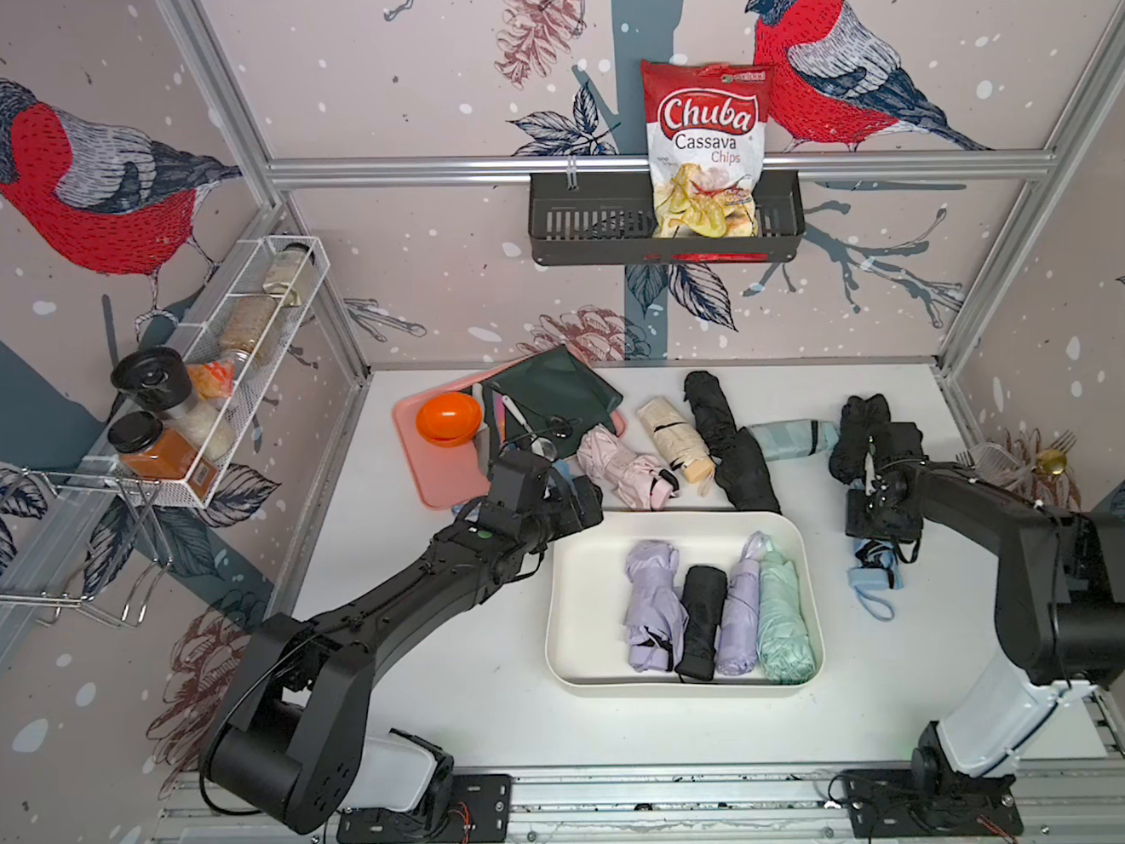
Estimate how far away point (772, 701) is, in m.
0.830
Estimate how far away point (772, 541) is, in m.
0.949
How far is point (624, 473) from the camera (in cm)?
100.5
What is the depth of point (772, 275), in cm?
115.5
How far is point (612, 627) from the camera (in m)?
0.884
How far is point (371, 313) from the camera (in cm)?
119.1
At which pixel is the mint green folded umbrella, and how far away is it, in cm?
(785, 654), 80.1 cm
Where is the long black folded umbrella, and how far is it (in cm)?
(742, 474), 101.0 cm
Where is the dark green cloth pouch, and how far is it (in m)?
(555, 385), 1.196 m
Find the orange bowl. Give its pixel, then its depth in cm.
(449, 420), 109.7 cm
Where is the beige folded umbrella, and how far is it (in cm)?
(672, 437), 107.0 cm
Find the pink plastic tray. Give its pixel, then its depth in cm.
(440, 474), 107.1 cm
